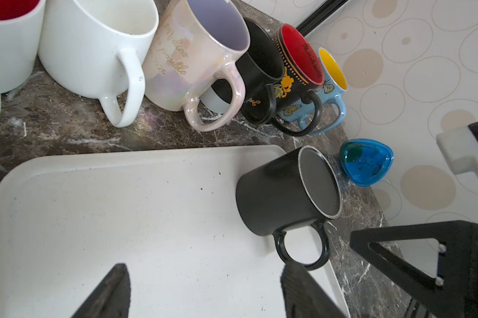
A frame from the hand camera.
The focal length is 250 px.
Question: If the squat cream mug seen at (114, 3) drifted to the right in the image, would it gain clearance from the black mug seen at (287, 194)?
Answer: no

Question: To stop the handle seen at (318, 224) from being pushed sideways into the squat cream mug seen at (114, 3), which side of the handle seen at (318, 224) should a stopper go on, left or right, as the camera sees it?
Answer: left

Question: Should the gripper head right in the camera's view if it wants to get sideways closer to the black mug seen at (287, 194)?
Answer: yes

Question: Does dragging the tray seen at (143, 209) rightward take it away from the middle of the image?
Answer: no

